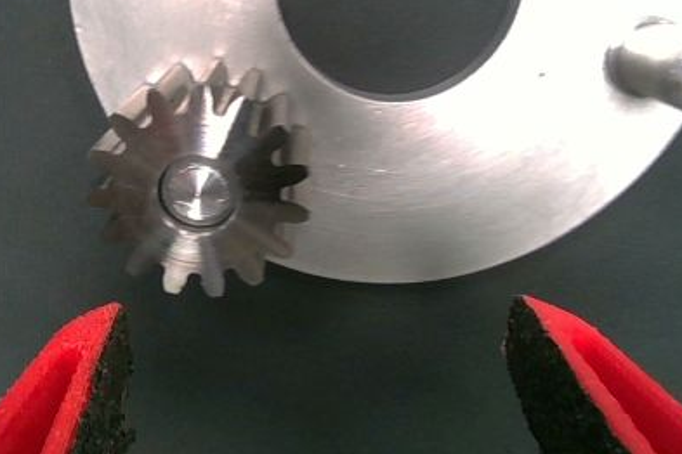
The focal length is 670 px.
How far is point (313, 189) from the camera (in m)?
0.148
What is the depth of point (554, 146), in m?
0.141
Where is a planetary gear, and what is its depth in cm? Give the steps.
Pixel: (196, 158)
Edge pixels: (100, 183), (307, 175)
Size in pixels = √((307 - 100)² + (183 - 175)²) = 207 px
Actual size ≈ 3.7 cm
Depth = focal length × actual size / size in pixels = 670 × 3.7 / 207 = 12.0 cm
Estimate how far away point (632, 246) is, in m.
0.152
